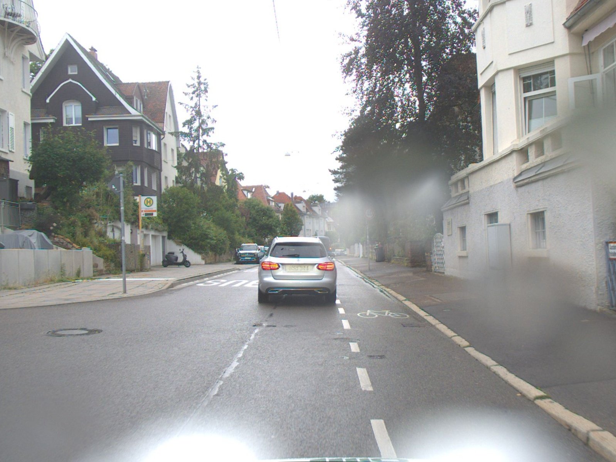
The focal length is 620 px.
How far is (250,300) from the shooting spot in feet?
46.8

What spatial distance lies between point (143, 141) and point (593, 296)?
45618mm

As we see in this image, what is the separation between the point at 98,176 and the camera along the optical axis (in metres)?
28.3

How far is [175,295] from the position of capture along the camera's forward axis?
52.8 ft

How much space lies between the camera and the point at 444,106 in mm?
22064

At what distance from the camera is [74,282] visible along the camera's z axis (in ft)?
65.2

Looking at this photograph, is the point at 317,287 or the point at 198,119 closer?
the point at 317,287

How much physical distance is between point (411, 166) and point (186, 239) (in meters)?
29.7

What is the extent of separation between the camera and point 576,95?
514 inches

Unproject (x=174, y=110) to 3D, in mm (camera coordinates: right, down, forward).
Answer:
(-13205, -11401, 62070)

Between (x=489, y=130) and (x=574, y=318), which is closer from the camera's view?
(x=574, y=318)

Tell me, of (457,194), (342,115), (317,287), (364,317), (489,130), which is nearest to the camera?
(364,317)

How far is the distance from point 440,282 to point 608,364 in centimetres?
1140

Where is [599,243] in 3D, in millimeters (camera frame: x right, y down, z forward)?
(4539, 187, 9542)

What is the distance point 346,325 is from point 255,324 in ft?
5.00

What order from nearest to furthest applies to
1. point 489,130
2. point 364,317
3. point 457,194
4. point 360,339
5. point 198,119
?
point 360,339 → point 364,317 → point 489,130 → point 457,194 → point 198,119

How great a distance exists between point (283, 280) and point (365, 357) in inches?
215

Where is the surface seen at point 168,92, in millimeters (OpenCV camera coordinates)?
(-13161, -12457, 59102)

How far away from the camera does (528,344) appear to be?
7931 mm

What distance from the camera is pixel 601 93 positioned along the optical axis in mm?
12801

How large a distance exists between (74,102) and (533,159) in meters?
45.7

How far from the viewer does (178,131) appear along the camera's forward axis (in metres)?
63.2
